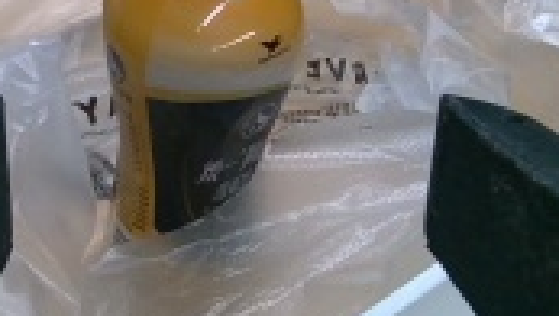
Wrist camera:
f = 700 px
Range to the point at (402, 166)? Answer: Roughly 19.9 cm
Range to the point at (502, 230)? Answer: Roughly 9.2 cm
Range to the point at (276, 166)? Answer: Roughly 19.2 cm
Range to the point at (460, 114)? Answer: Roughly 10.1 cm
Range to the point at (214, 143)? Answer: Roughly 20.3 cm
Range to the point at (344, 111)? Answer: Roughly 35.4 cm
